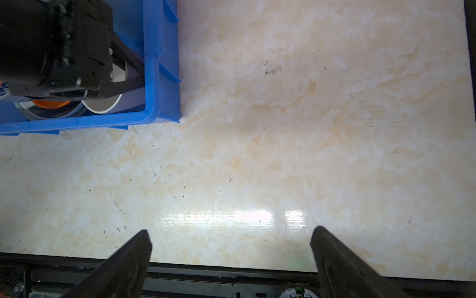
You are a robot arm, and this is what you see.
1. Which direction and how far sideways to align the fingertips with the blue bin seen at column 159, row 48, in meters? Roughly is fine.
Left: 0.08 meters
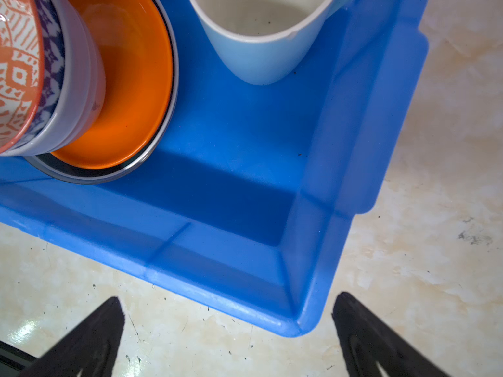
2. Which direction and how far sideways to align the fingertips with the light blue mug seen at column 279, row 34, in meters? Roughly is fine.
Right: 0.03 meters
